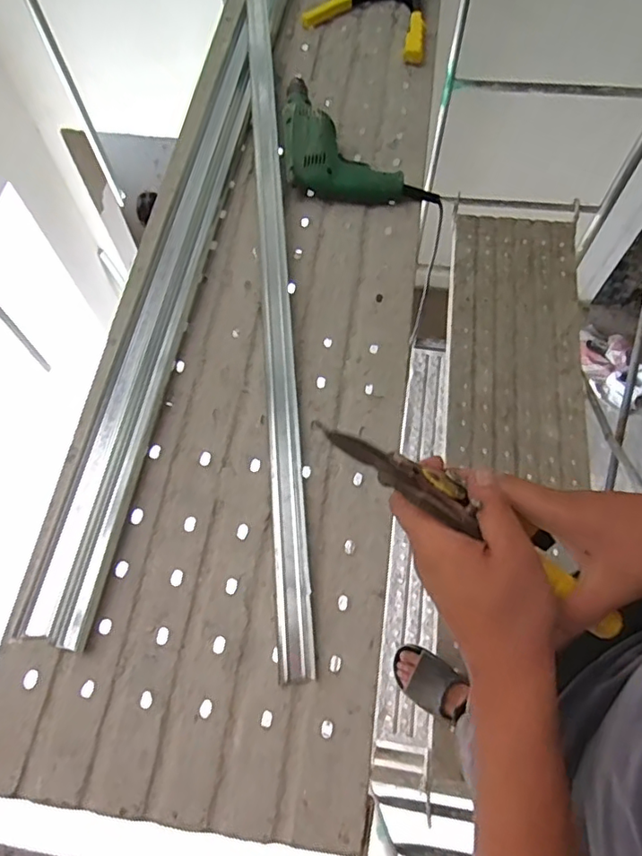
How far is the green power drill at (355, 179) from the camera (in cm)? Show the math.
Endpoints: (291, 80), (440, 207)
Real size ≈ 30.2 cm
Apparent size = √((440 - 291)² + (207 - 80)²) = 196 px
Focal length ≈ 560 px
Distance = focal length · real size / apparent size = 560 · 30.2 / 196 = 86.3 cm
